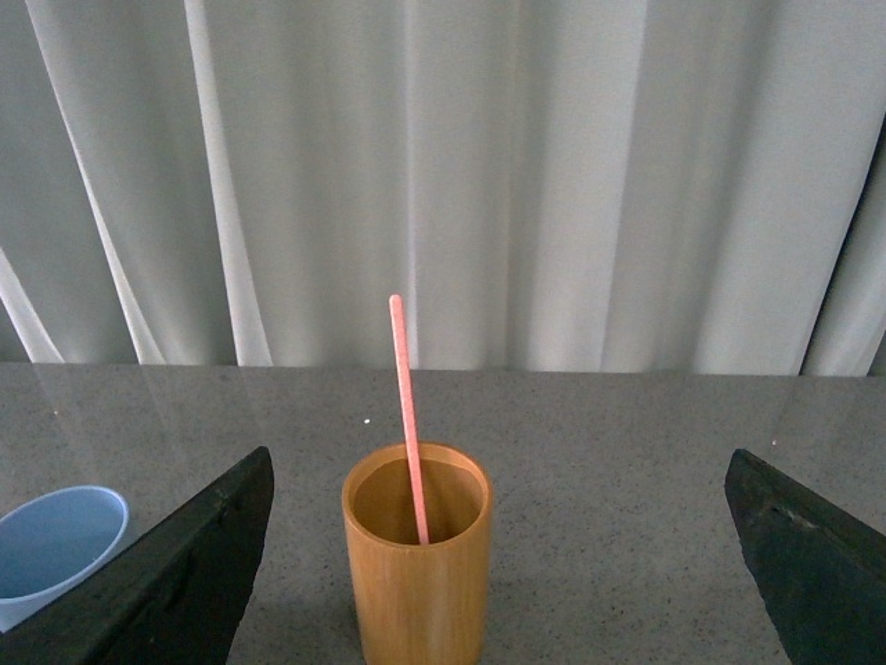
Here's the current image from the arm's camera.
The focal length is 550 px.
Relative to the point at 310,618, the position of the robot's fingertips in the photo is higher.
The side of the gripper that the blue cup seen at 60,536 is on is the left.
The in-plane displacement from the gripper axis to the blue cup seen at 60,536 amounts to 250 mm left and 210 mm down.
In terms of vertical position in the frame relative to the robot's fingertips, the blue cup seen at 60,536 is further down.
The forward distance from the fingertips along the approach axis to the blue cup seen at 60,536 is 159 mm.
